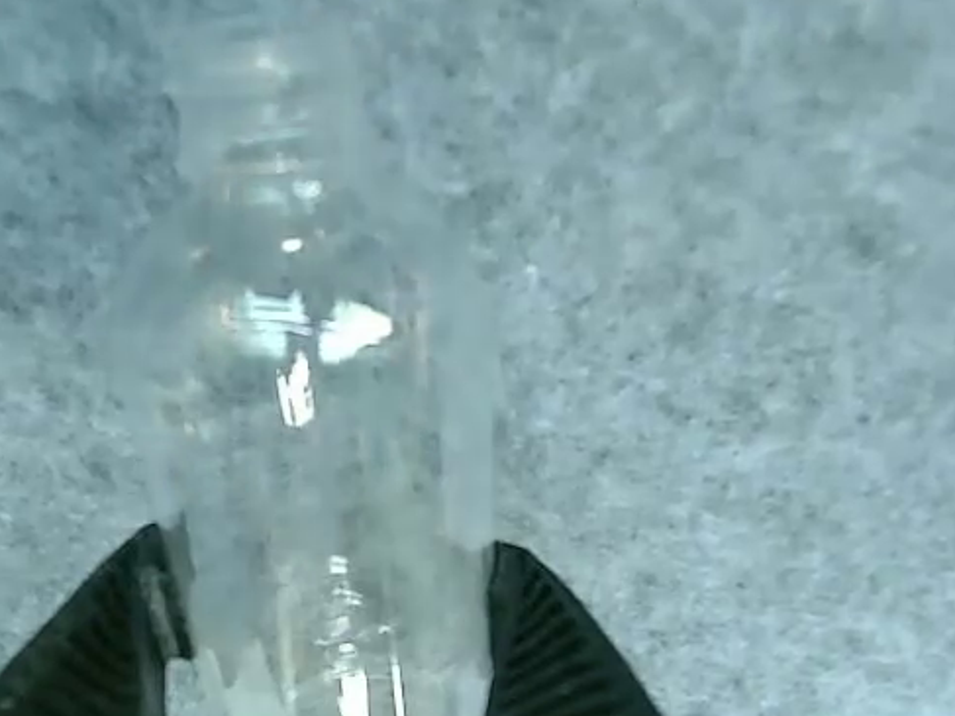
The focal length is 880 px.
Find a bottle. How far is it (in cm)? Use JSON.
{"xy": [302, 348], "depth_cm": 12.1}
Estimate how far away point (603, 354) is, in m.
0.127
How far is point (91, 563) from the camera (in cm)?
15.2
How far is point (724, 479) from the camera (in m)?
0.136
